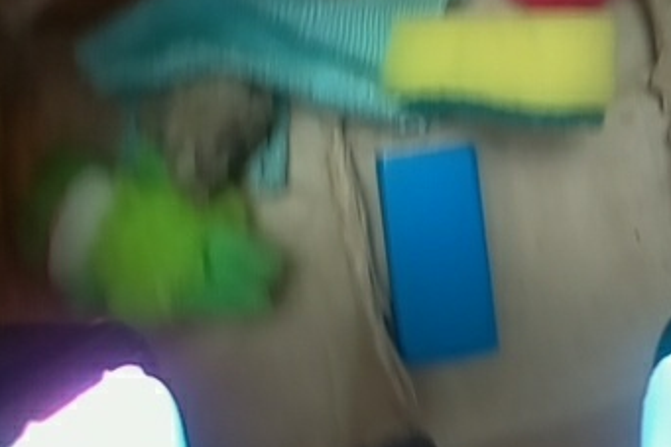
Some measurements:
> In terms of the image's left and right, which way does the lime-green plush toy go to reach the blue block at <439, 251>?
right
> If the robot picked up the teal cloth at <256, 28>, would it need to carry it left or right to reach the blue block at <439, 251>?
right
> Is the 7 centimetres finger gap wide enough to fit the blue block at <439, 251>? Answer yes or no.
Yes.
